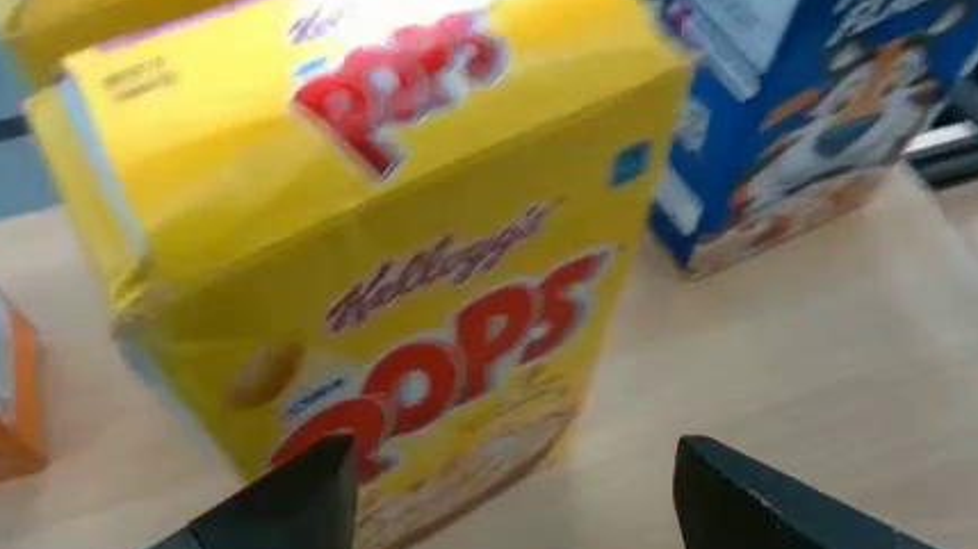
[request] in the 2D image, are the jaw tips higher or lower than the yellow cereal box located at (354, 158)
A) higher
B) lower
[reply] B
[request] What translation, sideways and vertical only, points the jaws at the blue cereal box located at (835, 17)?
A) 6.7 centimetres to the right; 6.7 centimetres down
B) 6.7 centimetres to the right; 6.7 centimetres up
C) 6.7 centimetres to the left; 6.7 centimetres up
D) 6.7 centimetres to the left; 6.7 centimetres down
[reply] B
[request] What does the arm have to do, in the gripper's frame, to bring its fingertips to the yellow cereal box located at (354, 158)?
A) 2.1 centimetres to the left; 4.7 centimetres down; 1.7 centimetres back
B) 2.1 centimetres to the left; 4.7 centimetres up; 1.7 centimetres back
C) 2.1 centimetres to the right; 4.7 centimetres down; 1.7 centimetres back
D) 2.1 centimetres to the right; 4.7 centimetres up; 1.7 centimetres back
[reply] B
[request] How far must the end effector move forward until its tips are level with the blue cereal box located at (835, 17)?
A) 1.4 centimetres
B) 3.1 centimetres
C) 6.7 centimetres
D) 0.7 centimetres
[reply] C
